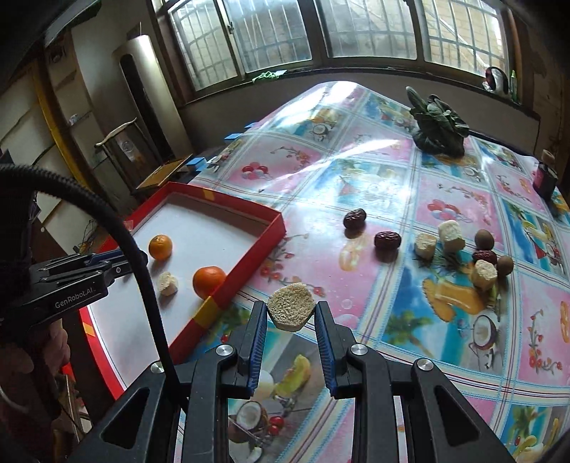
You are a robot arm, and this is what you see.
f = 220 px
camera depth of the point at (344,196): 27.4 centimeters
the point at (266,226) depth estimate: 26.1 centimeters
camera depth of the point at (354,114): 39.3 centimeters
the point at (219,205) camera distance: 29.9 centimeters
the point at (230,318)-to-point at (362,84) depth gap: 70.2 centimeters
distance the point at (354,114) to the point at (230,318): 46.0 centimeters
